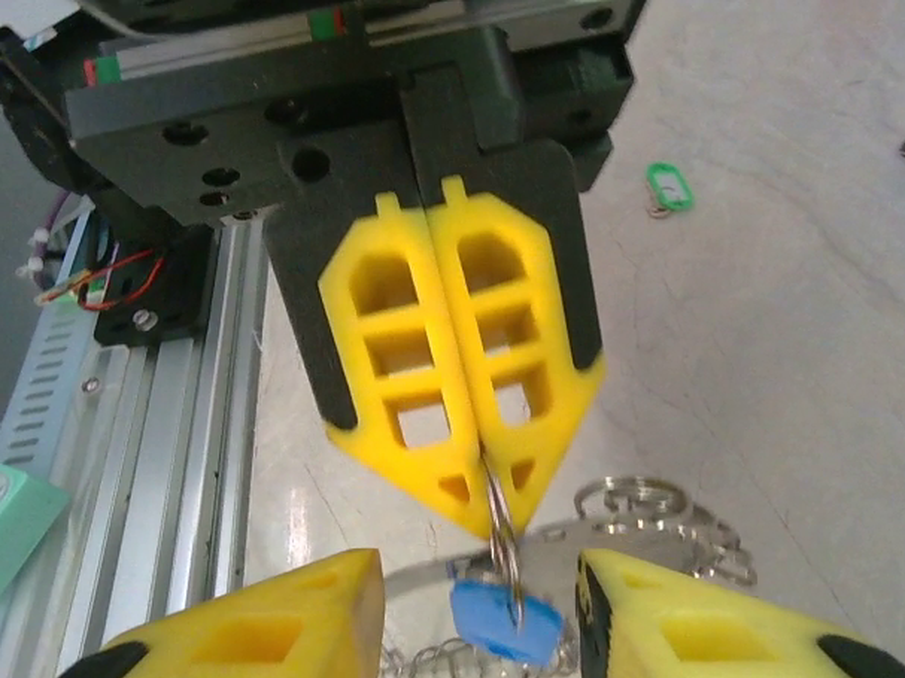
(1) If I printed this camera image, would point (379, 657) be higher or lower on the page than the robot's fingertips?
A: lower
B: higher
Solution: A
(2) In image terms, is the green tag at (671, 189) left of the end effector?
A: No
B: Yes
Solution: A
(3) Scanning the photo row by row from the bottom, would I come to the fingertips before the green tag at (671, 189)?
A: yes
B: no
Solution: A
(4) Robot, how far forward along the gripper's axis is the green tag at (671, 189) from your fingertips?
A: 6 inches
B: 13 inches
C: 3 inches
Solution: B
